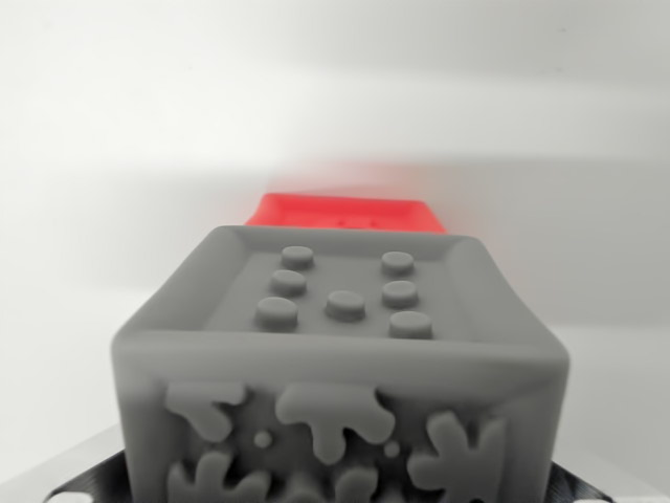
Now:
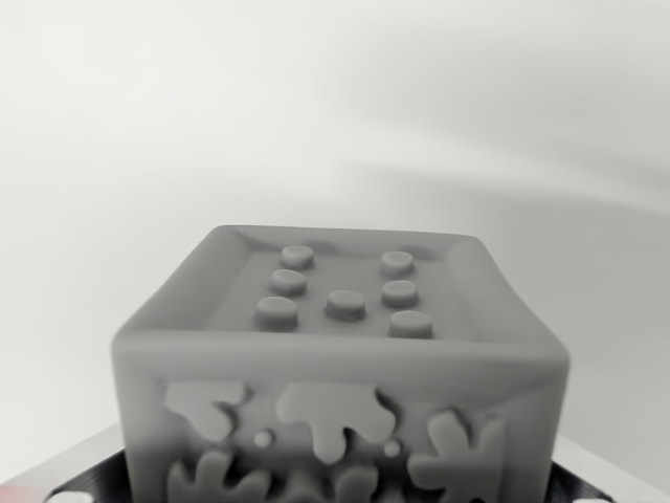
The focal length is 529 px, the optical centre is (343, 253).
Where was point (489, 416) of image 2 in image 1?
moved
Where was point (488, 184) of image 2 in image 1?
out of view
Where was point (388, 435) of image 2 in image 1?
moved
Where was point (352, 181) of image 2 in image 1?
out of view
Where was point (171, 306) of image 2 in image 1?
on the gripper
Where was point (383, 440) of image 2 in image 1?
moved
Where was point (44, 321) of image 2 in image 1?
out of view
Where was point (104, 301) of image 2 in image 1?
out of view
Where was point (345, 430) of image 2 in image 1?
moved
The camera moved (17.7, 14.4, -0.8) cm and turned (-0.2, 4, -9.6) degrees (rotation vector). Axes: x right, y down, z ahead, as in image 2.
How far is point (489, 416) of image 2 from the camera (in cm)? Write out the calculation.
In image 1: it moved, so can't triangulate
Depth by eye: about 7.2 cm
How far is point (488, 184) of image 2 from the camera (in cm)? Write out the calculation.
In image 1: out of view, so can't triangulate
Depth by eye: about 22.2 cm
